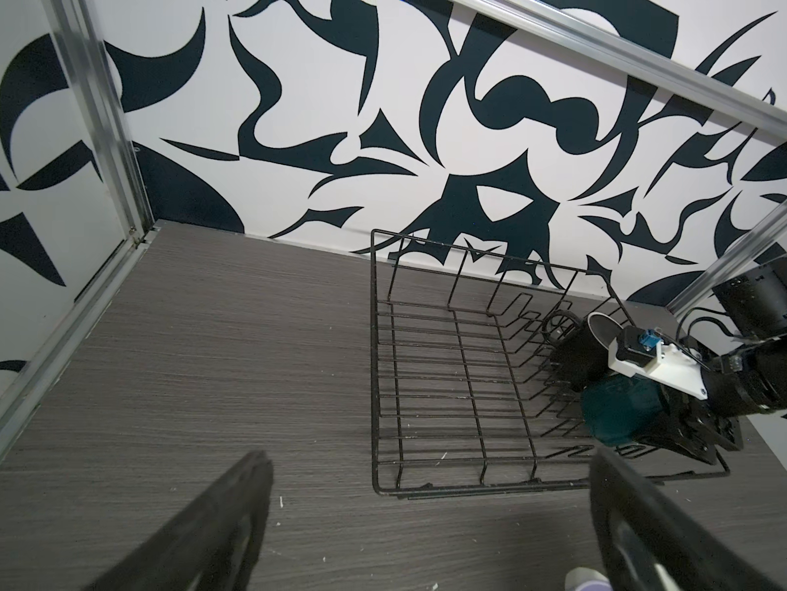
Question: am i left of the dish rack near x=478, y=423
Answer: yep

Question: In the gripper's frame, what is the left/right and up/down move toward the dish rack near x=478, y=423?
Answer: right 0.077 meters / down 0.279 meters

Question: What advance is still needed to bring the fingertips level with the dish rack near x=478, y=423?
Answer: 0.264 meters

